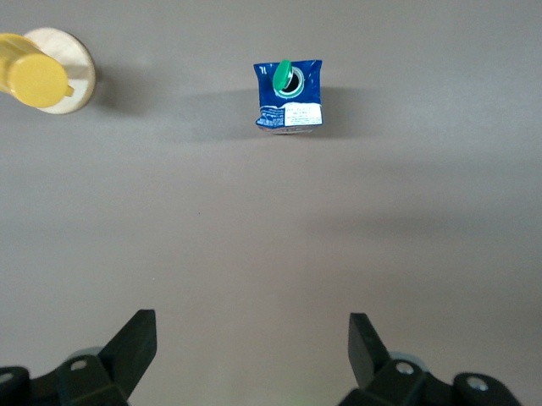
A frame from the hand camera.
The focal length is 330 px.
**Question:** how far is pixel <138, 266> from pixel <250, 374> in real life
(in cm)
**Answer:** Close to 29.8 centimeters.

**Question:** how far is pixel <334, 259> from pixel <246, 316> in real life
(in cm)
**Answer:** Close to 19.5 centimeters.

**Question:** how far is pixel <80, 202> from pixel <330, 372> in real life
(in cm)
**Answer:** Close to 56.0 centimeters.

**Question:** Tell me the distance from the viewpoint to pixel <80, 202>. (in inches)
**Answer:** I'd say 22.7 inches.

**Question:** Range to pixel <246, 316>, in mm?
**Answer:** That's 612 millimeters.

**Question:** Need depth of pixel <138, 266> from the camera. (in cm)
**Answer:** About 59.8 centimeters from the camera.

